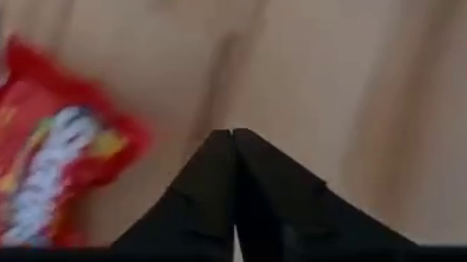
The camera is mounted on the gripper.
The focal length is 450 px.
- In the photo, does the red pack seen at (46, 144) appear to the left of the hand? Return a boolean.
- True
